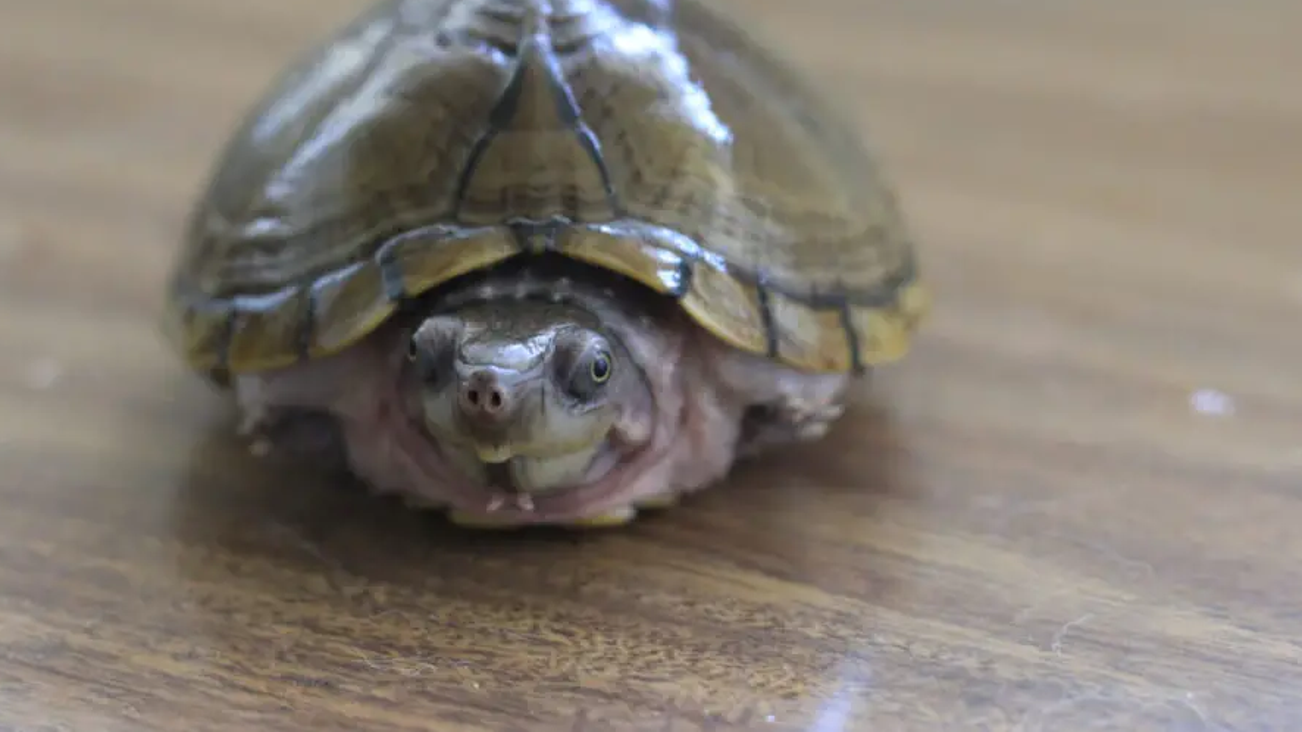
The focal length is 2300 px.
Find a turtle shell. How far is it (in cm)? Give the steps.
Pixel: (545, 169)
Opposite edges: (215, 169), (876, 169)
Size in the image = 876 - 215 = 661 px
Actual size ≈ 6.6 cm
Depth = focal length · actual size / size in the image = 2300 · 6.6 / 661 = 23.0 cm
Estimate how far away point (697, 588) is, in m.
0.22
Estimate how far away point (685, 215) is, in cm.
22.3
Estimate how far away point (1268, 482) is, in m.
0.24
